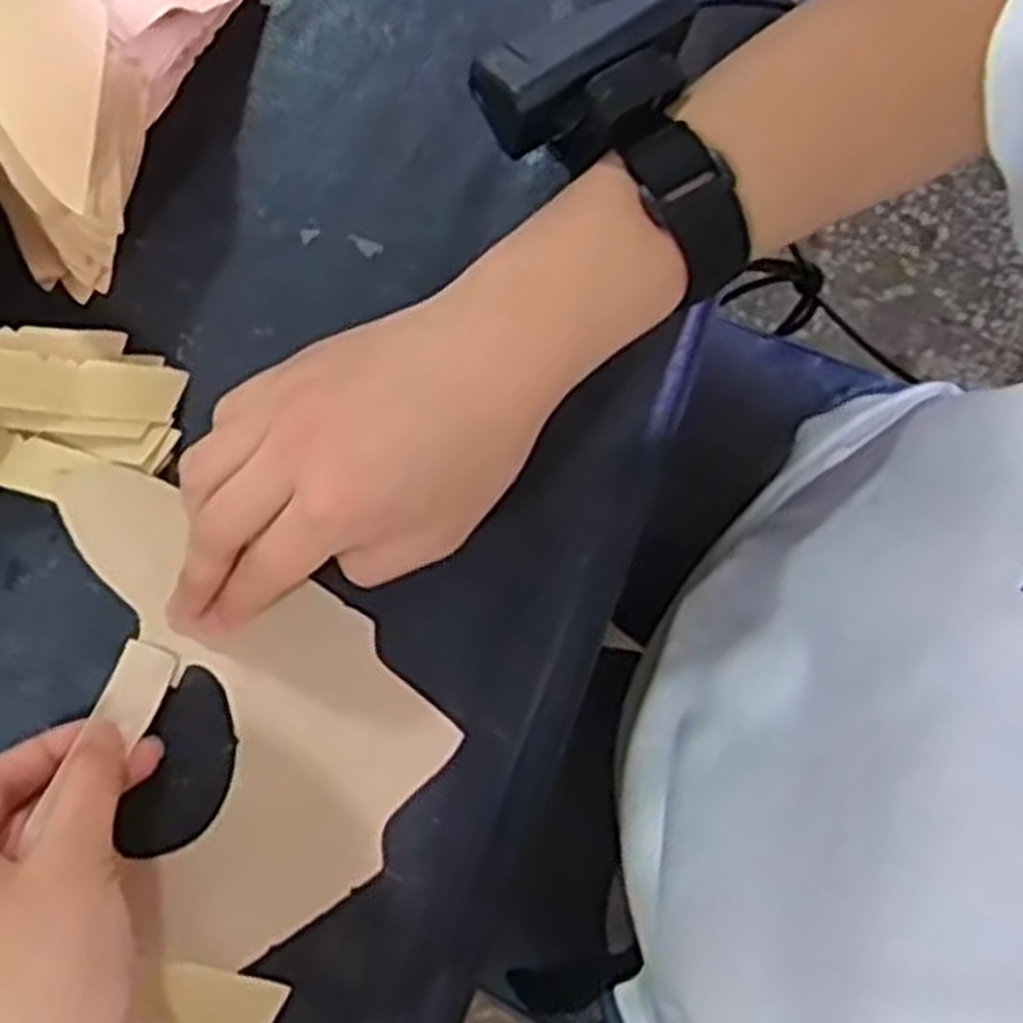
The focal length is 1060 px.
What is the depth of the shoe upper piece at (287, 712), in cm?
35.8
